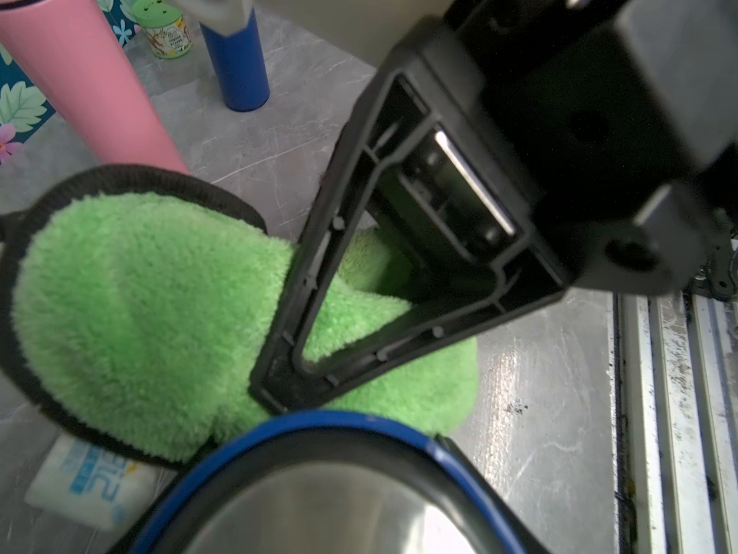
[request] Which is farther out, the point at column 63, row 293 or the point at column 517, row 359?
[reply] The point at column 517, row 359
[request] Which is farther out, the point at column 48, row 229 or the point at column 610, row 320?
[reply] The point at column 610, row 320
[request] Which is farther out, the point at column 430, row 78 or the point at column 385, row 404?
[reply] The point at column 385, row 404
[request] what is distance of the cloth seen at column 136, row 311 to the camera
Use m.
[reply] 0.067 m
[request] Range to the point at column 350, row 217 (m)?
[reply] 0.073 m
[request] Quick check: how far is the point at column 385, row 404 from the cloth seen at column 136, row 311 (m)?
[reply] 0.066 m
